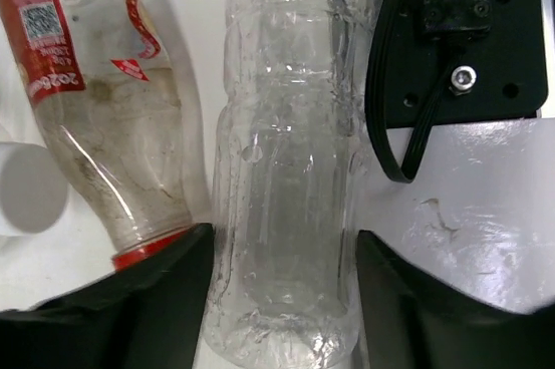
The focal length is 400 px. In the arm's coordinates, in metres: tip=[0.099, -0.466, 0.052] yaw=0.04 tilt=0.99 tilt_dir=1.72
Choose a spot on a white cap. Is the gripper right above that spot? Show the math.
White cap: at (22, 185)
Going straight down, the gripper lands at: (284, 238)
Offset right in the picture ~ -0.106 m
Offset up in the picture ~ 0.020 m
Picture right, in the arm's axes = (cos(yaw), sin(yaw)) = (cos(0.04), sin(0.04)) = (0.999, 0.040)
Picture up, in the arm's axes = (-sin(yaw), cos(yaw)) = (-0.040, 0.999)
Move = offset right * picture right + offset up * picture up = -0.106 * (0.999, 0.040) + 0.020 * (-0.040, 0.999) = (-0.107, 0.016) m
Goal = tip + move = (0.099, -0.466) + (-0.107, 0.016) = (-0.008, -0.450) m
Distance to move = sqrt((-0.107)**2 + 0.016**2) = 0.108 m
Lined up (within 0.02 m)? 0.108 >= 0.02, so no
